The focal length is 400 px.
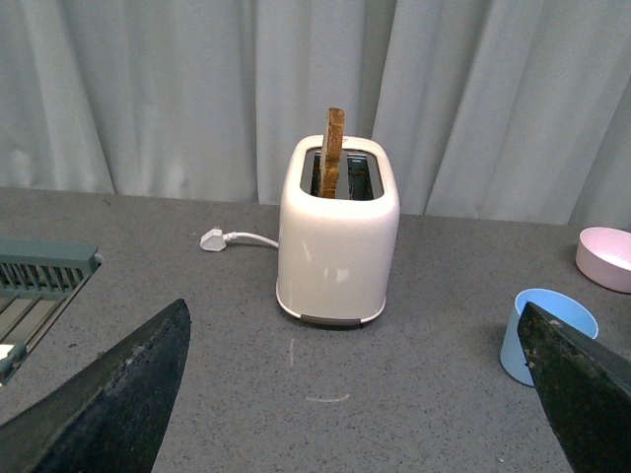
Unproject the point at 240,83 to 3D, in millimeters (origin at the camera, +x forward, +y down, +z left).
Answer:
(624, -253, 119)

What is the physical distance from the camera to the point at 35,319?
52.7 centimetres

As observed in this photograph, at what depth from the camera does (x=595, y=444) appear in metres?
0.075

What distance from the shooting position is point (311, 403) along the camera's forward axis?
0.391 meters

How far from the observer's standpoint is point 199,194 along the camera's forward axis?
0.738 m

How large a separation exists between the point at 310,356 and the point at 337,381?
44 millimetres

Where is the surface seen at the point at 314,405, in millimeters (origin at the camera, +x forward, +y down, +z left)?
(390, 162, 1)

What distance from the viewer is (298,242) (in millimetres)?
413

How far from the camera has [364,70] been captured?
60.7 centimetres

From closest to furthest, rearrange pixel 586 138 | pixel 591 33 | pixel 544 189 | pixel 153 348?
pixel 153 348 → pixel 591 33 → pixel 586 138 → pixel 544 189

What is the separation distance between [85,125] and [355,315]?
1.824ft

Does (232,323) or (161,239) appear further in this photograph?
(161,239)

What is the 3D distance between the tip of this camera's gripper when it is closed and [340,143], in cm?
30.6

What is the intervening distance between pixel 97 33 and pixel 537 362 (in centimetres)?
72.0

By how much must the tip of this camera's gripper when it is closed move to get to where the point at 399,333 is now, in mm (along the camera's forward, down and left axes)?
(373, 92, -92)

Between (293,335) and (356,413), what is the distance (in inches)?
4.66

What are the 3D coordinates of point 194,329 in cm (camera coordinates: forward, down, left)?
(46.4, 10.3, 14.2)

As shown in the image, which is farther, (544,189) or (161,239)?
(544,189)

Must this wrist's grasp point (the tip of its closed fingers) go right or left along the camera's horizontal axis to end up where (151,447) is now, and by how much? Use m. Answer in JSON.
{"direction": "left", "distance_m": 0.045}

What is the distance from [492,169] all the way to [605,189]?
219 millimetres

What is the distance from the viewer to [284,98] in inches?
24.58

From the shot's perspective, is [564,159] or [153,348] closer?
[153,348]

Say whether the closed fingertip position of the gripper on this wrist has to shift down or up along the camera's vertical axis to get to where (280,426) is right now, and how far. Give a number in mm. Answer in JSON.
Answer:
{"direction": "down", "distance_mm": 155}

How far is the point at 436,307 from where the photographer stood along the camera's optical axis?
517 millimetres

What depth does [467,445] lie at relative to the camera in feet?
1.193

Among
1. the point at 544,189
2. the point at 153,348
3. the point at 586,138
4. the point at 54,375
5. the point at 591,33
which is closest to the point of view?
the point at 153,348

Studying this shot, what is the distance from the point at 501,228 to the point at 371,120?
0.302 meters
